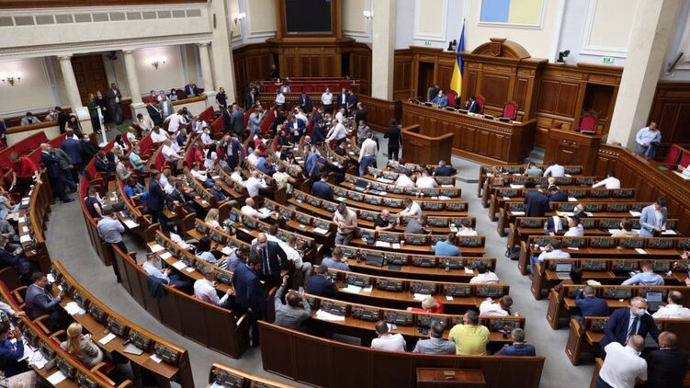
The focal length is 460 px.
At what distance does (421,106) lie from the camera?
16.2 m

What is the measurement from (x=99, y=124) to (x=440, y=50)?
12853mm

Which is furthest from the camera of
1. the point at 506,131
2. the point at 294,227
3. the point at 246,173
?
the point at 506,131

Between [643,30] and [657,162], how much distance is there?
11.1 feet

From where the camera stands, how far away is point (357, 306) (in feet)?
20.6

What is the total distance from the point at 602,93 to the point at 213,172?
38.6ft

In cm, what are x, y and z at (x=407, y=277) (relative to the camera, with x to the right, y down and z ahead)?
(103, 137, 759)

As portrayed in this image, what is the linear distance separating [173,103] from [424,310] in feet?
45.2

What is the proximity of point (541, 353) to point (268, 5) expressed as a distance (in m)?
19.0

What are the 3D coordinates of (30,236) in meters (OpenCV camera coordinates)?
(-5.77, 0.79, 8.46)

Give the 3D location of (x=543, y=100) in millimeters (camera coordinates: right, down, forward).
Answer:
(6567, -3086, 15234)

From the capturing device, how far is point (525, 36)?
15.3m

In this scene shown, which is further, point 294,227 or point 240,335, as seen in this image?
point 294,227

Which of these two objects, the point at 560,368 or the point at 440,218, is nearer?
the point at 560,368

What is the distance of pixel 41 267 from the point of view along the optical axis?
8.09 metres

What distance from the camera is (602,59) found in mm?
13641

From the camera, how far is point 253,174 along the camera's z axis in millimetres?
10438

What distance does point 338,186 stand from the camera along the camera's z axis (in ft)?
38.0

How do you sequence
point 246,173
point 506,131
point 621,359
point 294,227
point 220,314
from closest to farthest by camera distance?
point 621,359
point 220,314
point 294,227
point 246,173
point 506,131

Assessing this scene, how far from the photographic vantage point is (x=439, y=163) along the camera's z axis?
1277 centimetres

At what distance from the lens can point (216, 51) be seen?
18.4m

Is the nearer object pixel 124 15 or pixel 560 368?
pixel 560 368

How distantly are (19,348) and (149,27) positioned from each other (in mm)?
13780
